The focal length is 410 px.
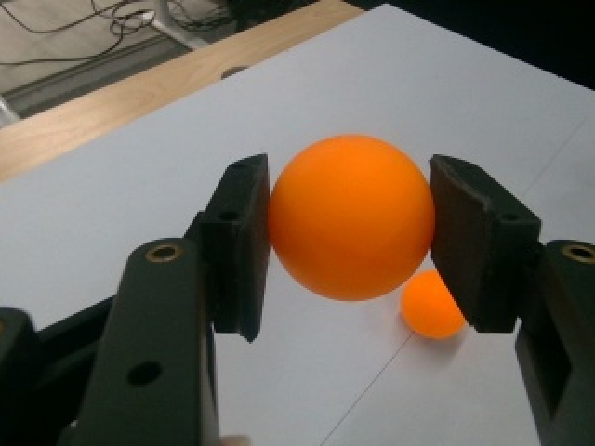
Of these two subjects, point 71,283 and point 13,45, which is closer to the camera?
point 71,283

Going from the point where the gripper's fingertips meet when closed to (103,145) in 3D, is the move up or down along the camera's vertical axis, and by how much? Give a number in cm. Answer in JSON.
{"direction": "up", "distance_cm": 6.1}

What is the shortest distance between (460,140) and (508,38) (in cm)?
95.8

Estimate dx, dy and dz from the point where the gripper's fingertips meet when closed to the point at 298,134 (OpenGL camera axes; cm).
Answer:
(-1.0, 7.6, -26.1)

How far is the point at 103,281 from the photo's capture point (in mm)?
265

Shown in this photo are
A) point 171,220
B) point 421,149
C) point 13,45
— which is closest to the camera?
point 171,220

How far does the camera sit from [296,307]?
0.838ft

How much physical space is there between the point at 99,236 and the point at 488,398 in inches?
10.60

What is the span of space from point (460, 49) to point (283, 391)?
18.05 inches

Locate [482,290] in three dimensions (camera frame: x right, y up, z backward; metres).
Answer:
(0.039, -0.014, -0.082)

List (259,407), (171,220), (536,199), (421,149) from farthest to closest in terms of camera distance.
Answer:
1. (421,149)
2. (536,199)
3. (171,220)
4. (259,407)

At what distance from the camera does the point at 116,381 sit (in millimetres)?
51

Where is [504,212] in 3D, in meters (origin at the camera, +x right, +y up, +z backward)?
(0.042, 0.002, -0.078)

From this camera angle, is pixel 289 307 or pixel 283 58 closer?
pixel 289 307

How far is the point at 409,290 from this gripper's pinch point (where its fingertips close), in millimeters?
141

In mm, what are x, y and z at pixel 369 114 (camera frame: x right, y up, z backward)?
(71, 107, -394)

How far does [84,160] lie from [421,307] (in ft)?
0.94

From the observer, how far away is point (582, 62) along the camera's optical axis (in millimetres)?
943

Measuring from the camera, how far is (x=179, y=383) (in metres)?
0.05

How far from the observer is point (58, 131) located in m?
0.40

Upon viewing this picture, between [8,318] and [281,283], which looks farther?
[281,283]

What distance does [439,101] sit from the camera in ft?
1.36

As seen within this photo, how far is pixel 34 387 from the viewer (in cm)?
6.4

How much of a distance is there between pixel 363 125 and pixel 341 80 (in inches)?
3.23

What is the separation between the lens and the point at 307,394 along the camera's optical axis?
221 mm

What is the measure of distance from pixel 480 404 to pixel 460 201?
6.99 inches

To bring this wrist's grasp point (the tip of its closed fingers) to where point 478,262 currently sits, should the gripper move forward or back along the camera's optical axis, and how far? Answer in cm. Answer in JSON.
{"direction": "back", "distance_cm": 2.5}
